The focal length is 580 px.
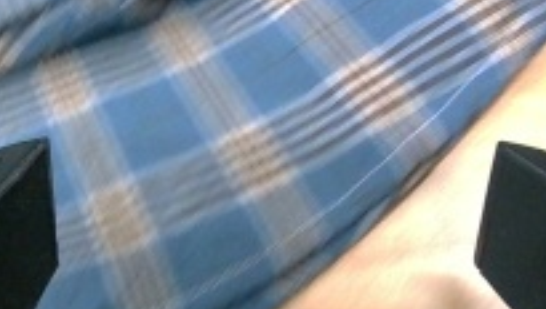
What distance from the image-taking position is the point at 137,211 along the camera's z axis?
12.9cm

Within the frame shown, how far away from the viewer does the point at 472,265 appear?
12.1cm

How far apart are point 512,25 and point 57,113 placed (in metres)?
0.113

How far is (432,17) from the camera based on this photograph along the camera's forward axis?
14.2 centimetres

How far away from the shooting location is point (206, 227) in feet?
0.409

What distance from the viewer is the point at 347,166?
5.10 inches

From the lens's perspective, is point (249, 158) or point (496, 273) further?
point (249, 158)

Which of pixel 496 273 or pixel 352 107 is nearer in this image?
pixel 496 273

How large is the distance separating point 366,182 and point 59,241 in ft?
0.226

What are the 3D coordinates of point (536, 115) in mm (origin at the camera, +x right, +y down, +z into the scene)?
(59, -9, 137)

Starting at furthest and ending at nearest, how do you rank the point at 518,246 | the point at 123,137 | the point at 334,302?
the point at 123,137
the point at 334,302
the point at 518,246

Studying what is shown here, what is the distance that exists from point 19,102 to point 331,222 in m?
0.087

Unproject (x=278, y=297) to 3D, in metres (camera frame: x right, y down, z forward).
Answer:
(0.001, 0.029, 0.118)

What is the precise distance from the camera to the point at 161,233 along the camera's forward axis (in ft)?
0.410

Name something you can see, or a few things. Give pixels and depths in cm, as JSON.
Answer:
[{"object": "shirt", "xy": [179, 30], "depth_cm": 15.7}]

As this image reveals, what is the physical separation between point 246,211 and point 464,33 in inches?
2.58

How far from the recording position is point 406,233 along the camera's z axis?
125mm

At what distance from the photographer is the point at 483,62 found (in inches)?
5.40
